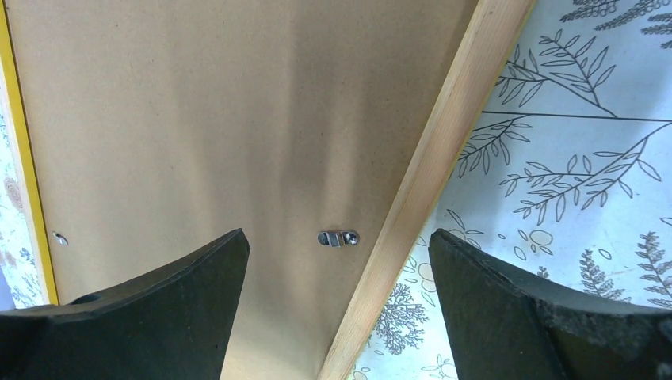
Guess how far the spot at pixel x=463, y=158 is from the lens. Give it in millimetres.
approx. 143 millimetres

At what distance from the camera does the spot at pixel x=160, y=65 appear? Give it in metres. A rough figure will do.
approx. 0.20 metres

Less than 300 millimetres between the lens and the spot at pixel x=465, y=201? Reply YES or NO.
YES

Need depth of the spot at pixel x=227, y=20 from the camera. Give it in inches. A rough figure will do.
approx. 7 inches

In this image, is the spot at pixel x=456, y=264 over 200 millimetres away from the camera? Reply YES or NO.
NO

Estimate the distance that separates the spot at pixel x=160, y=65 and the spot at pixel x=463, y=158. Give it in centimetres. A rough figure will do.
approx. 18 centimetres

